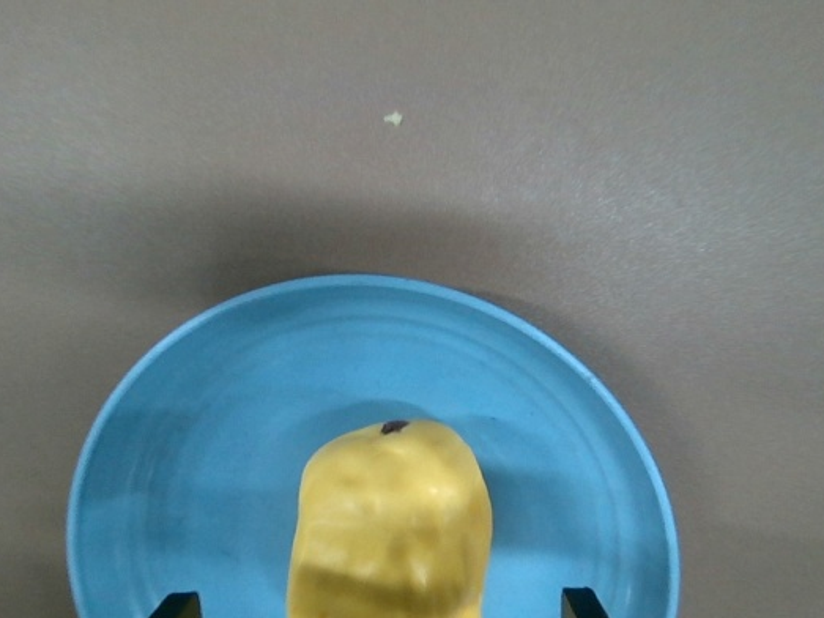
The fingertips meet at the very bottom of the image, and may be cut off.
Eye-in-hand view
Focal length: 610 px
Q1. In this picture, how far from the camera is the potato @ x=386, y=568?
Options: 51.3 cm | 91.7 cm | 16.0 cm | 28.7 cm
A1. 16.0 cm

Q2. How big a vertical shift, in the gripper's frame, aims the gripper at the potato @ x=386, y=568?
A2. 1.1 cm up.

